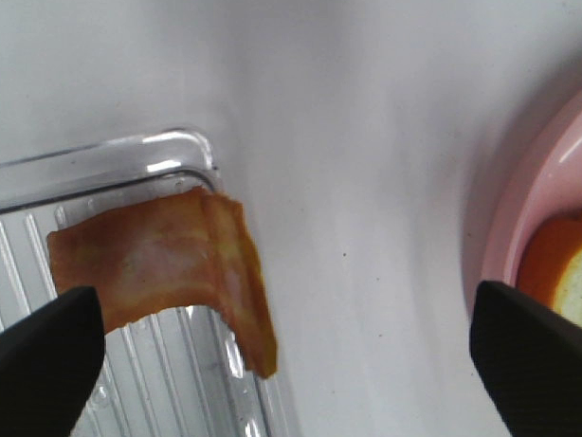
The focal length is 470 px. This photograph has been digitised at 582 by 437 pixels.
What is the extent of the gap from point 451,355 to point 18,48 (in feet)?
0.689

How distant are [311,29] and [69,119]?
0.311 ft

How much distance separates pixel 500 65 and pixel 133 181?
15.1 cm

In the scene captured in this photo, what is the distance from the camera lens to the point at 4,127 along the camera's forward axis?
0.544 feet

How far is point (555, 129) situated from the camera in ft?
0.601

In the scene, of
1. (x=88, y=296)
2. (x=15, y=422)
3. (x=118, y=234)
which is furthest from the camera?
(x=118, y=234)

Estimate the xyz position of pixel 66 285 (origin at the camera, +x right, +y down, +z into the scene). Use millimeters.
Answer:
(-80, 24, 170)

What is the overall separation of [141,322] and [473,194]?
145mm

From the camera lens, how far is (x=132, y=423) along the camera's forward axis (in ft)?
0.641

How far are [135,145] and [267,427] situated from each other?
13.0 cm

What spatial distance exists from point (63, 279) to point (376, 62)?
0.141 metres

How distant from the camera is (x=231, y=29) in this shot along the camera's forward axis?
0.556 ft

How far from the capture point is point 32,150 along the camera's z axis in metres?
0.169

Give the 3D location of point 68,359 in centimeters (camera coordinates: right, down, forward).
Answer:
(-4.8, 3.1, 10.4)

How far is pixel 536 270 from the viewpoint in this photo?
0.190m

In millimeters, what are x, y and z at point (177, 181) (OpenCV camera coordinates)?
(-43, -14, 177)

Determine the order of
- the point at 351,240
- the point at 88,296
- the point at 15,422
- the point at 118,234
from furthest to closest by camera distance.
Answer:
the point at 351,240, the point at 118,234, the point at 88,296, the point at 15,422

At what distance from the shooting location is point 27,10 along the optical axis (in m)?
0.159

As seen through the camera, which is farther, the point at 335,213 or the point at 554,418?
the point at 335,213

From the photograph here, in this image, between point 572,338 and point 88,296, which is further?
point 88,296

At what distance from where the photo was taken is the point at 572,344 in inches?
3.48

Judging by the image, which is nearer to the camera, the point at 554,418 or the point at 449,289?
the point at 554,418

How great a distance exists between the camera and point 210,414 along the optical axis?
200mm
